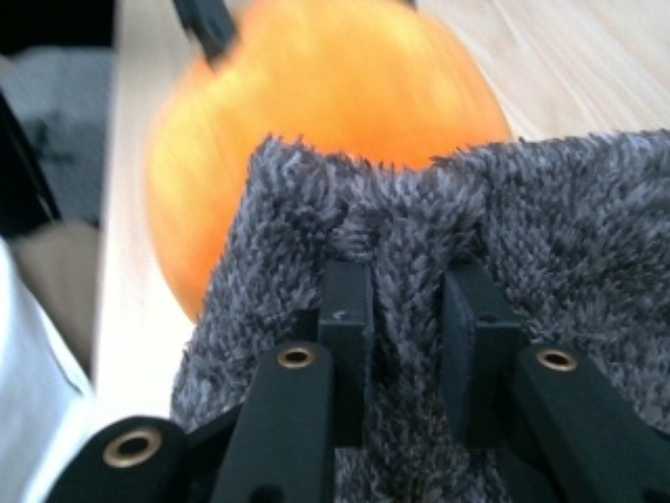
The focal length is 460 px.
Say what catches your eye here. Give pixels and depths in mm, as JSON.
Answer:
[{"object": "cloth", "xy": [581, 242], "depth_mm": 93}, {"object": "ball", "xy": [329, 103], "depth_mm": 130}]

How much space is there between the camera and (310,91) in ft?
0.429

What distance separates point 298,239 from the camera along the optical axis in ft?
0.302

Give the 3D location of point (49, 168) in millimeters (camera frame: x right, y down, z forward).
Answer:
(-759, -220, 1233)

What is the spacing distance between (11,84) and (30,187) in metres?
1.308

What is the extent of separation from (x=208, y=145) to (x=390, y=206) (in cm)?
7.0

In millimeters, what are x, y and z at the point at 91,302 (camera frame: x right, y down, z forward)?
(-152, 32, 289)

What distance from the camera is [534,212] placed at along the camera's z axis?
93 millimetres

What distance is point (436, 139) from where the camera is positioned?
0.110 meters

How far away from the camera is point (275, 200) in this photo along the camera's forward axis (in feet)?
0.296

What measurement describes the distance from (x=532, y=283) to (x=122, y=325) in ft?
0.539

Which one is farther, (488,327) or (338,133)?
(338,133)

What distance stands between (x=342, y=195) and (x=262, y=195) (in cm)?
1.6

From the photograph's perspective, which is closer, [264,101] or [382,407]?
[382,407]

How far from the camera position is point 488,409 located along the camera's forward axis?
75 mm

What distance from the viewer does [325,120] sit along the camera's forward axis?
13.0cm

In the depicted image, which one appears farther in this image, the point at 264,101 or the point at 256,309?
the point at 264,101

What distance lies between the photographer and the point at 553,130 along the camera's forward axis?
241 mm
